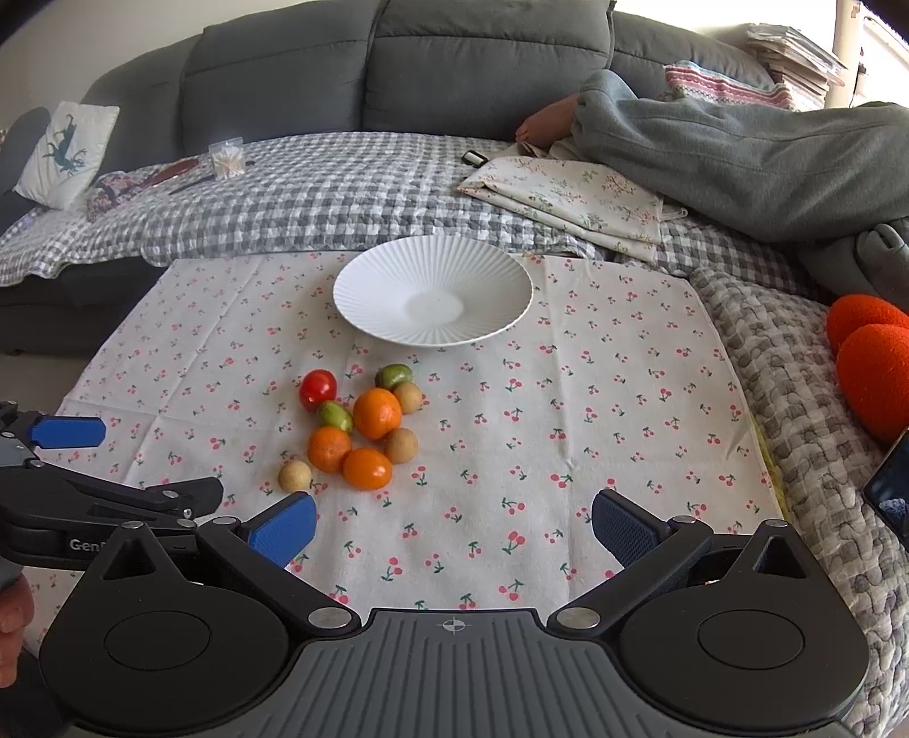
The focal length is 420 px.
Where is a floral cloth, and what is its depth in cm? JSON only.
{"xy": [588, 201], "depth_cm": 60.7}
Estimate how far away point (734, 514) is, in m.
0.290
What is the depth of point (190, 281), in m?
0.534
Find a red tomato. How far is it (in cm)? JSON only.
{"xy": [320, 385], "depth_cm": 36.1}
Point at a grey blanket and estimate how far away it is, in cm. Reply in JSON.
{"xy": [784, 177], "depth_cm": 42.7}
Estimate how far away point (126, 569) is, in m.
0.062
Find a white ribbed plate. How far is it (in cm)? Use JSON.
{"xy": [418, 290], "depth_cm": 49.4}
